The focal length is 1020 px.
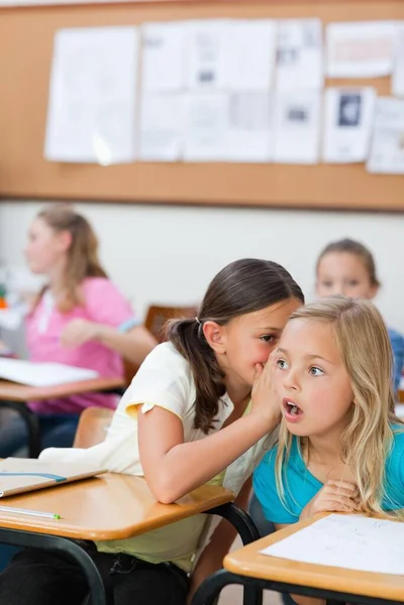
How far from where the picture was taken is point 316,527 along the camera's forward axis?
1.52m

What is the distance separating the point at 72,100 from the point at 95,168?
0.36 meters

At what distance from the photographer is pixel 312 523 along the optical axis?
155cm

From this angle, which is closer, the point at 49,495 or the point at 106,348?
the point at 49,495

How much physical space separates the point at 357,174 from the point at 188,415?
260 cm

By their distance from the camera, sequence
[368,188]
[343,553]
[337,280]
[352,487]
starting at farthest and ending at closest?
1. [368,188]
2. [337,280]
3. [352,487]
4. [343,553]

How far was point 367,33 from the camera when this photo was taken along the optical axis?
4.34 meters

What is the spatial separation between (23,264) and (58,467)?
3216 mm

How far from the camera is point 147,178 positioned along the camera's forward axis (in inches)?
186

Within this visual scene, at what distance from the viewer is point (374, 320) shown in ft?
6.04

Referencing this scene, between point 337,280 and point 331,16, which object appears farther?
point 331,16

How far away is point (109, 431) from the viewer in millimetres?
2107

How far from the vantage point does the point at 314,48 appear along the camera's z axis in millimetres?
4422

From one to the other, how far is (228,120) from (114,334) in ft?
5.17

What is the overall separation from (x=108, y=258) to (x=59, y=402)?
1608mm

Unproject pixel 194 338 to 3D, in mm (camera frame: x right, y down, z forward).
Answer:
(-15, 73, 2066)

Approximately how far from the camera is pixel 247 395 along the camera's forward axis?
214 cm

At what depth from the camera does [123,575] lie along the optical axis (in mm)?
1928

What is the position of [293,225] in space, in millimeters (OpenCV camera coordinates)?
(402, -340, 4480)

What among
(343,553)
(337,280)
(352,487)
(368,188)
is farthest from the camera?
(368,188)

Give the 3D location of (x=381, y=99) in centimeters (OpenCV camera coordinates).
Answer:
(76, -87, 434)

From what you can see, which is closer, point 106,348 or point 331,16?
point 106,348

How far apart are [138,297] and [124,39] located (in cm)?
121
